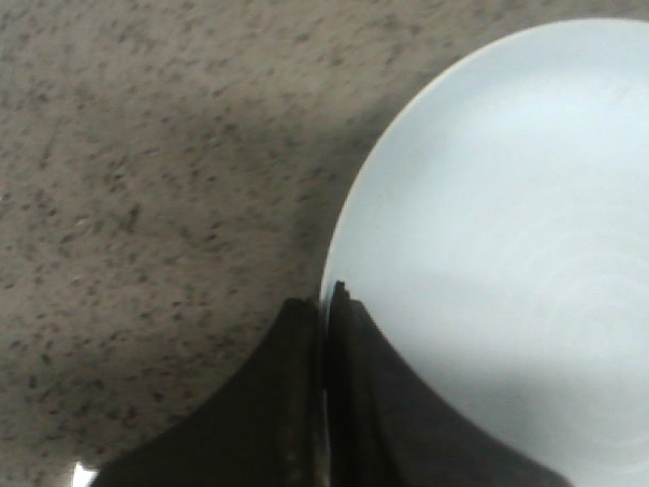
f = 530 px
Query: Please determine how far apart the spot at pixel (169, 327) and the spot at pixel (426, 426) are. Answer in cm.
Result: 9.6 centimeters.
Query: What's the distance to the spot at pixel (296, 167) from the camera position (cm)?
Result: 16.1 centimeters.
Query: Estimate the distance that separates the spot at pixel (517, 286) and the spot at pixel (154, 410). Answer in cm.
Result: 11.3 centimeters.
Query: Camera distance of the spot at pixel (426, 426) (cm)?
Result: 7.3 centimeters.
Query: please estimate depth for the spot at pixel (142, 208)
Answer in cm.
Result: 15.5 centimeters.
Query: What depth does the camera see the spot at pixel (154, 410) at (cm)?
Result: 14.6 centimeters.
